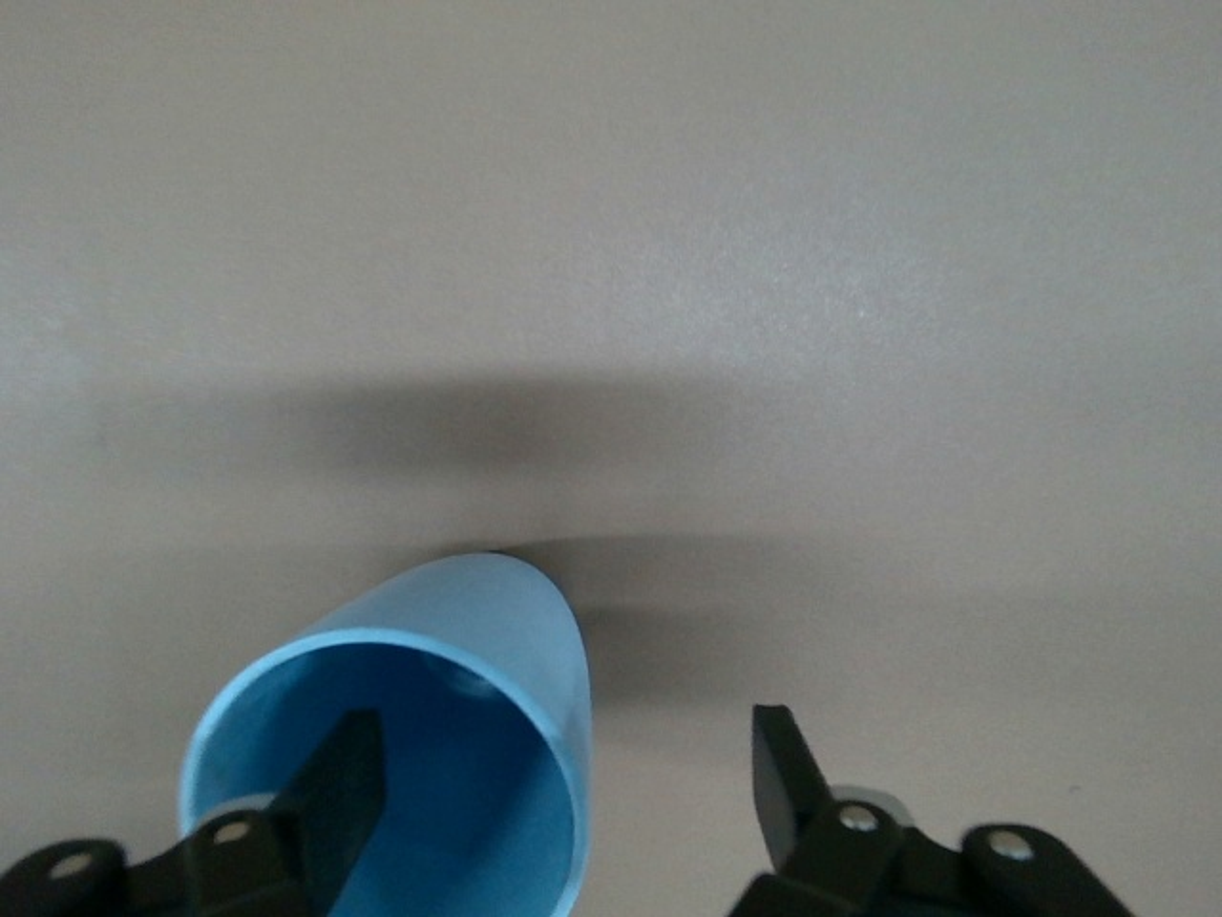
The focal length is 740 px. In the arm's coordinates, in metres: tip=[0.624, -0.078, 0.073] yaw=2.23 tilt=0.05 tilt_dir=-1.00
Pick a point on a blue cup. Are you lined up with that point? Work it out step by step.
Blue cup: pixel (464, 650)
Going straight down, the gripper lands at: (567, 730)
Offset right in the picture ≈ -0.016 m
Offset up in the picture ≈ 0.028 m
Picture right, in the arm's axes = (cos(yaw), sin(yaw)) = (cos(2.23), sin(2.23)) = (-0.612, 0.790)
Picture up, in the arm's axes = (-sin(yaw), cos(yaw)) = (-0.790, -0.612)
Move = offset right × picture right + offset up × picture up = -0.016 × (-0.612, 0.790) + 0.028 × (-0.790, -0.612) = (-0.012, -0.030) m
Target = tip + move = (0.624, -0.078) + (-0.012, -0.030) = (0.612, -0.108) m
Length of the move = √((-0.012)² + (-0.030)²) = 0.032 m
Lined up (within 0.02 m)? 0.032 ≥ 0.02, so no
